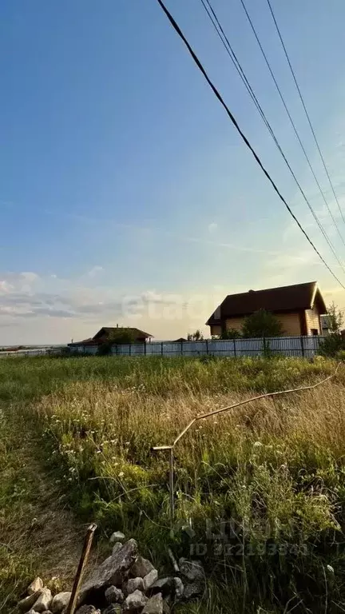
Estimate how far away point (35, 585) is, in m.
2.051
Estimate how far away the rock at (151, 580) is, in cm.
199.7
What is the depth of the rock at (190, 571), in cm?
209.4
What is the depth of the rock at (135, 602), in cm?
182.4
